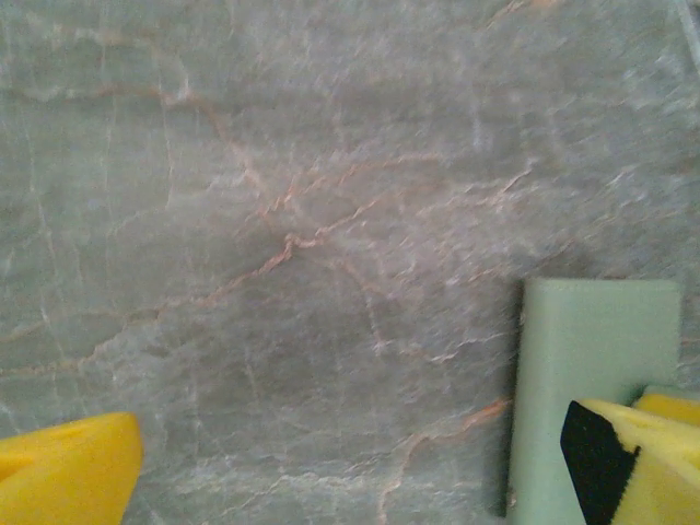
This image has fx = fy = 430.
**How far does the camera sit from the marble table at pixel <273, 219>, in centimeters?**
16.3

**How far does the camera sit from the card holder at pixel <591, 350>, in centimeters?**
17.1

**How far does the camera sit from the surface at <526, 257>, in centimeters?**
18.2

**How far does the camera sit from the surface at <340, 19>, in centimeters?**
16.6

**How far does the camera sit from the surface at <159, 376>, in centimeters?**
15.6

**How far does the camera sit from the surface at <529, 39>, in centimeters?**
18.1

